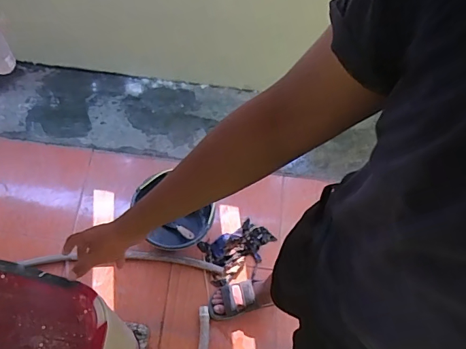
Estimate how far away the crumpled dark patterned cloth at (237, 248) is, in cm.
153.7
